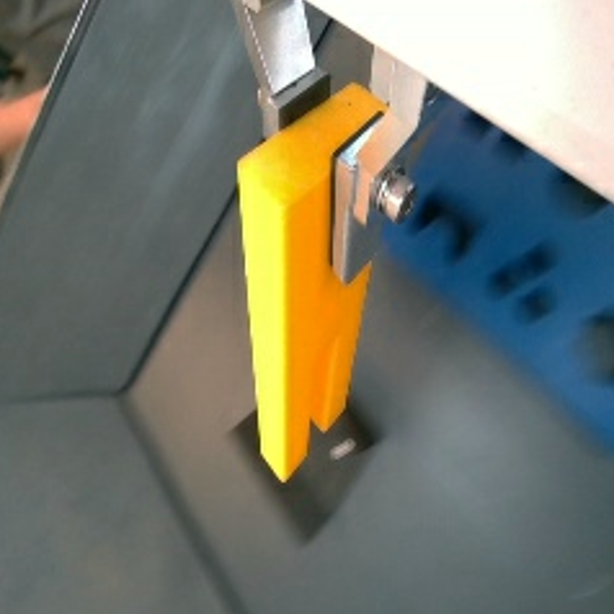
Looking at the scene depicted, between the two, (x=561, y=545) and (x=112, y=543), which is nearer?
(x=561, y=545)

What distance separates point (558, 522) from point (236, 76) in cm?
46.5

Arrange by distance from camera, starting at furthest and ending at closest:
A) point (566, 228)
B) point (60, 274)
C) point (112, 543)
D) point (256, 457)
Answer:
point (60, 274) → point (112, 543) → point (256, 457) → point (566, 228)

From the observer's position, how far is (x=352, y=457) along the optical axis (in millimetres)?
405

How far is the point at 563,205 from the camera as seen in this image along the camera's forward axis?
309mm

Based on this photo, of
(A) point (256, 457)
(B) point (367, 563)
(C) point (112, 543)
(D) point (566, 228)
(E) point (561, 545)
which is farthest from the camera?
(C) point (112, 543)

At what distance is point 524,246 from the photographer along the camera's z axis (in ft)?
1.043

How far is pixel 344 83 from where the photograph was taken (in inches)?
18.03

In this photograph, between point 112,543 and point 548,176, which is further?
point 112,543

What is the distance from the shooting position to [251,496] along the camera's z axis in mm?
459

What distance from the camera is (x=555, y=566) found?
33.0cm

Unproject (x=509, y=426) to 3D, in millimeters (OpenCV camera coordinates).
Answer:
(180, 80, 355)

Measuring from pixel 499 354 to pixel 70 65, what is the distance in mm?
498

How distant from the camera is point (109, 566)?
1.479 ft

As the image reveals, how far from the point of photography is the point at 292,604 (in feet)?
1.395

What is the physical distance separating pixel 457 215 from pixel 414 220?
0.132 ft

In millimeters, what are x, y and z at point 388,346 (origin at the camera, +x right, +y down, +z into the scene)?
(82, 30, 408)

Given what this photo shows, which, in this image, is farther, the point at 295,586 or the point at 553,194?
the point at 295,586

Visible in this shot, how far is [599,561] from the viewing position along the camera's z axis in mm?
318

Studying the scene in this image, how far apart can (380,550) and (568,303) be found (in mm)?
239

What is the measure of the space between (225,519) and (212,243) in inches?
9.99

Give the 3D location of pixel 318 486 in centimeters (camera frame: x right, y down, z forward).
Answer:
(1.2, 14.0, 41.8)

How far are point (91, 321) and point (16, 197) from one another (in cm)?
13.6
